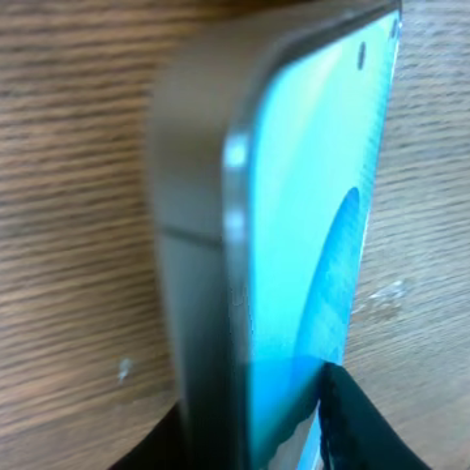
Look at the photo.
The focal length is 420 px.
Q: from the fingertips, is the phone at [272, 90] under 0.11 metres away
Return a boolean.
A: True
